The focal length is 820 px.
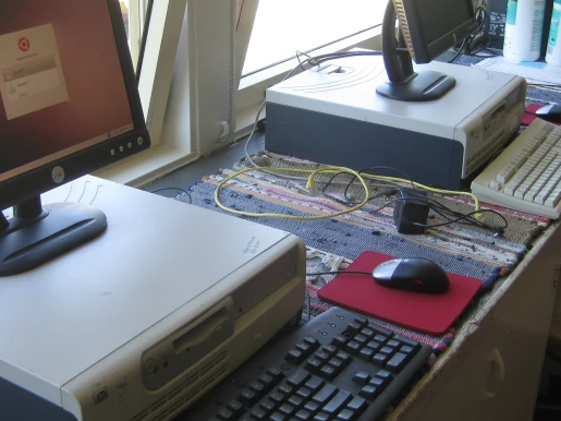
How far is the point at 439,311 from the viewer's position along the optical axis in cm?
120

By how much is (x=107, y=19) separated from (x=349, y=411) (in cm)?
60

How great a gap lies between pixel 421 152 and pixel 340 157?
0.17m

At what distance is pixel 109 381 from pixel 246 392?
0.21m

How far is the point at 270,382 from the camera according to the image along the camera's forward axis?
0.99 m

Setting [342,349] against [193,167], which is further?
[193,167]

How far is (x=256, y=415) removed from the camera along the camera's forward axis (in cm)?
94

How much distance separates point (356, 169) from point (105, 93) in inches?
26.2

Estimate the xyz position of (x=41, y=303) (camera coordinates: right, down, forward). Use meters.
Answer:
(-0.27, 0.11, 0.93)

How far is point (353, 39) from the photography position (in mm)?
2535

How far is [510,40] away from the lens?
236 centimetres

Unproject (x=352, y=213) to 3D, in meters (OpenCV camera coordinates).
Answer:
(0.13, 0.00, 1.51)

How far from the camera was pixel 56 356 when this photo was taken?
833 mm

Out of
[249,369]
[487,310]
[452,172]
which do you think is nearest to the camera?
[249,369]

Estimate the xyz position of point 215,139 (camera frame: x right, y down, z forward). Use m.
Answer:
(-0.15, -0.16, 1.84)

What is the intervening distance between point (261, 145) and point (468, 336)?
846 millimetres

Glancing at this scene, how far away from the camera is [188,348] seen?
918mm

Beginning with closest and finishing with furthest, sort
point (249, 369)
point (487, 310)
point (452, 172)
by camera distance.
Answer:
point (249, 369) → point (487, 310) → point (452, 172)

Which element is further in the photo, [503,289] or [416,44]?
[416,44]

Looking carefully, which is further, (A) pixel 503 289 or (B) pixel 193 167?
(B) pixel 193 167

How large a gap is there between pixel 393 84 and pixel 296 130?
217 mm

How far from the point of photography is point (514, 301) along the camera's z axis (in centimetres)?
139

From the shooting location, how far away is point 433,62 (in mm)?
1830
